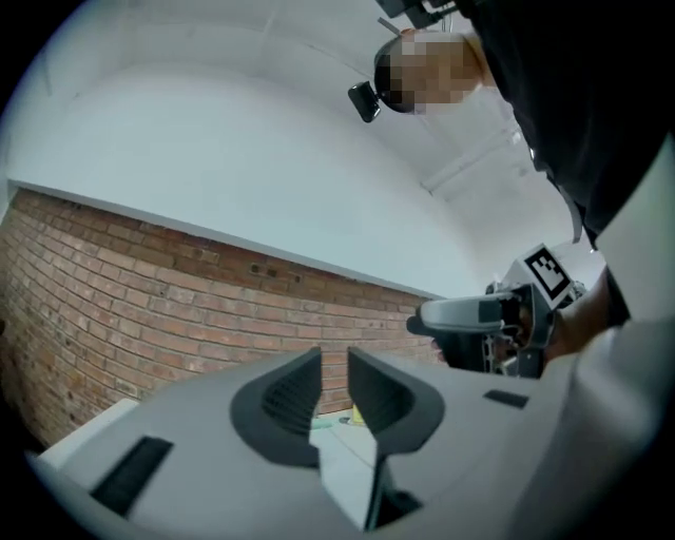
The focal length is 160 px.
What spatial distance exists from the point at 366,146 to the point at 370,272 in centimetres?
117.9

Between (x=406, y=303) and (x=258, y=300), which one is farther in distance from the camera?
(x=406, y=303)

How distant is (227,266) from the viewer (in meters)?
0.574

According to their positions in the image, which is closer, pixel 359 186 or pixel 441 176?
pixel 359 186

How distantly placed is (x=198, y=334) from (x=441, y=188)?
2.525 meters

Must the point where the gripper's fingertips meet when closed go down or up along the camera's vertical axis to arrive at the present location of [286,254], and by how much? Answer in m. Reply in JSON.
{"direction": "up", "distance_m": 0.107}

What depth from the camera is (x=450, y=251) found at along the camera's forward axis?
141.1 centimetres

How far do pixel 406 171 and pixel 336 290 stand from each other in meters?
1.507

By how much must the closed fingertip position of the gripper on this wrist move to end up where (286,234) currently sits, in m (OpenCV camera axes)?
(-0.191, -0.183, 0.477)

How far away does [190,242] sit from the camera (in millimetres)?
515

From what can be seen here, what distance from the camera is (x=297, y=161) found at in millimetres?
725

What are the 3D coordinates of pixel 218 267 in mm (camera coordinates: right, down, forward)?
(-460, -5, 556)

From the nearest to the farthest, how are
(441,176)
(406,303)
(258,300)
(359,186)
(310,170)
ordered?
(258,300)
(310,170)
(359,186)
(406,303)
(441,176)

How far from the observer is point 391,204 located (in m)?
1.045

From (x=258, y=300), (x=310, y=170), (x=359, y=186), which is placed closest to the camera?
(x=258, y=300)

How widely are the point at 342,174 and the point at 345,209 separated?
0.872 ft

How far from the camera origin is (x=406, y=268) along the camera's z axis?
0.913 m

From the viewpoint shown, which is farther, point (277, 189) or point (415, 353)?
point (415, 353)

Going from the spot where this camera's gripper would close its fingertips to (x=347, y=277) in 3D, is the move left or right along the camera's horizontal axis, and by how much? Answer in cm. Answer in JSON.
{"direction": "right", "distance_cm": 6.3}

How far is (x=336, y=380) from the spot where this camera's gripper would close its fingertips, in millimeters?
718

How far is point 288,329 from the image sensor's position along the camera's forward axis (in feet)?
2.058

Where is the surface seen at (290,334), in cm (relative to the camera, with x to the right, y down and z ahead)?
(-18.2, 27.7, 62.4)

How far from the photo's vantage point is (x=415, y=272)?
94.7cm

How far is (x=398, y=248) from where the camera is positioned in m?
0.924

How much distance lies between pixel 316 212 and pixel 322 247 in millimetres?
170

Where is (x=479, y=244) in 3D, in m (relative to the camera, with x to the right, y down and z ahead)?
(2.326, -0.393, 2.021)

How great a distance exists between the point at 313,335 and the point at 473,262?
91.43 inches
